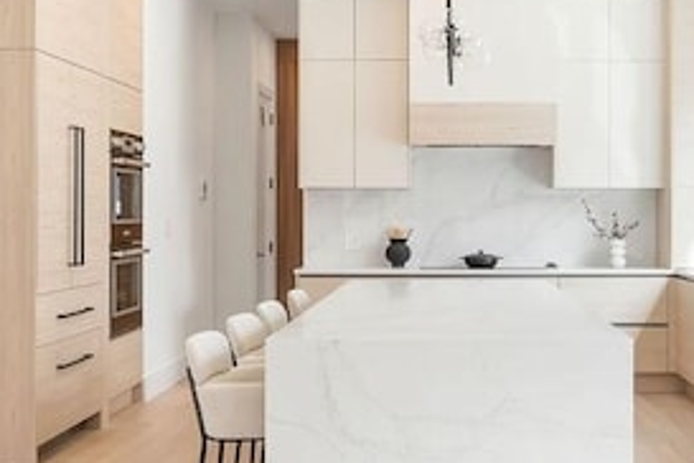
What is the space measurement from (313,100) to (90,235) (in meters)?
2.07

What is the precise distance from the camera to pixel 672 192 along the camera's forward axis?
7.13 meters

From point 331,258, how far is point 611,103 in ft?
7.17

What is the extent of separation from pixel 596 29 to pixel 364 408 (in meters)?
4.69

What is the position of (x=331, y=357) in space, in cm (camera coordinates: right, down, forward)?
(-4, 36, 333)

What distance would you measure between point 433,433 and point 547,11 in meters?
4.59

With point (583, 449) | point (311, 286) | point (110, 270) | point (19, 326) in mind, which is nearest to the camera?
point (583, 449)

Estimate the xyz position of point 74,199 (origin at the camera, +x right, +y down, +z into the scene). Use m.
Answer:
(-1.33, -0.16, 5.80)

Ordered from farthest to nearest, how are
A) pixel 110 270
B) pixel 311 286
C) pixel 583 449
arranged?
pixel 311 286, pixel 110 270, pixel 583 449

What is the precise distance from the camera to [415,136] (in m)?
7.27

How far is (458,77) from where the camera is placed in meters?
7.32

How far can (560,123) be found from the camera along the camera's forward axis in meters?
7.36

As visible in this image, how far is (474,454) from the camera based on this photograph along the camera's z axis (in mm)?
3291

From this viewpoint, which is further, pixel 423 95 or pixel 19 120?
pixel 423 95

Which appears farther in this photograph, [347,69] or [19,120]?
[347,69]

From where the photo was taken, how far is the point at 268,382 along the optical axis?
335cm

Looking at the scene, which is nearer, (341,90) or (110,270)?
(110,270)

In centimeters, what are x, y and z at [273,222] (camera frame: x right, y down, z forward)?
(-61, -8, 973)

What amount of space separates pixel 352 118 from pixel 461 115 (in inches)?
29.6

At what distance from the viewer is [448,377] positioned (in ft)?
10.8

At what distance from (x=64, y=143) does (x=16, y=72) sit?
19.5 inches

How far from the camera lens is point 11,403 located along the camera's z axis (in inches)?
208

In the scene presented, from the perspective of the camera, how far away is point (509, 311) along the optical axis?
13.2ft
